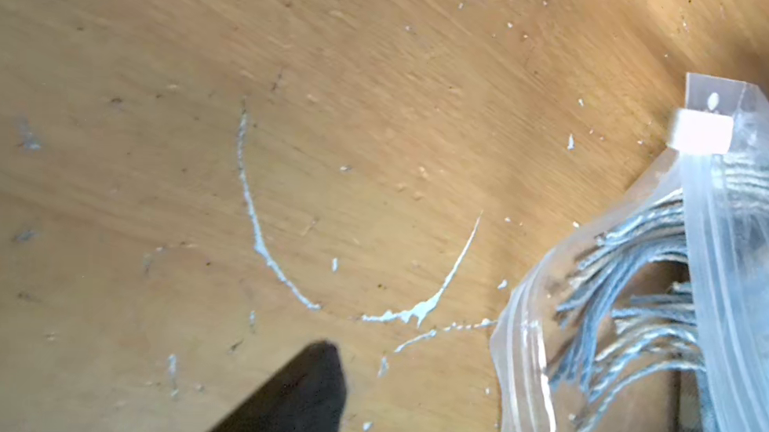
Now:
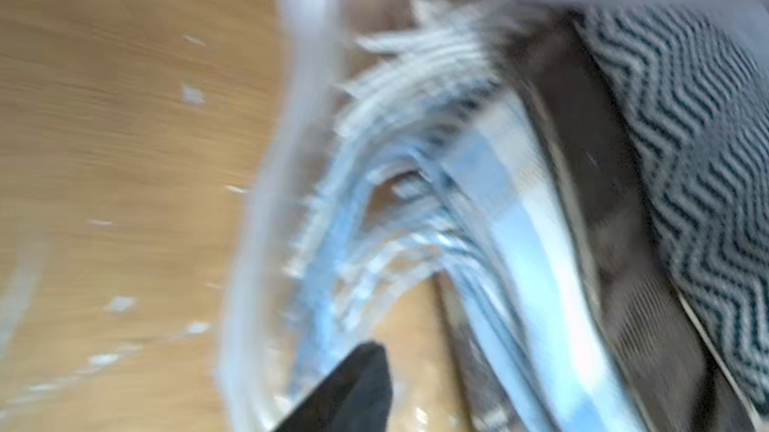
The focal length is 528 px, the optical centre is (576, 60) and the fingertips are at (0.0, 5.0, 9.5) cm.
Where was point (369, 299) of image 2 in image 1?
[633, 356]
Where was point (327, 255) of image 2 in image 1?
[604, 291]
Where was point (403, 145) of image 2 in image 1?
[701, 247]
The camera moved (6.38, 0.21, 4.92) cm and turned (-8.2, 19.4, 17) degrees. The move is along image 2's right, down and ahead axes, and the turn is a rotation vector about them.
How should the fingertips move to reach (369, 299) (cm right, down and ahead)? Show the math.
In image 1: (633, 356)
Lens distortion: small
Corrected for the turn = (633, 356) rotated by (8.2, -19.4, -17) degrees = (525, 261)
Parallax in x = 525 - 369 = 156 px
Pixels from centre = 525 - 576 = -51 px
Depth = (focal length · move right - pixels from centre · move ahead) / parallax = (528 · 6.38 - (-51) · 4.92) / 156 = (3368.64 - (-250.92)) / 156 = 3619.56 / 156 = 23.2 cm
Right of the camera ≈ -9.1 cm
Down from the camera ≈ 9.9 cm
From the fingertips = (right, down, depth) - fingertips = (-9.1, 9.9, 23.2) - (0.0, 5.0, 9.5) = (-9.1, 4.9, 13.7) cm
Is that point where the fingertips would close? no
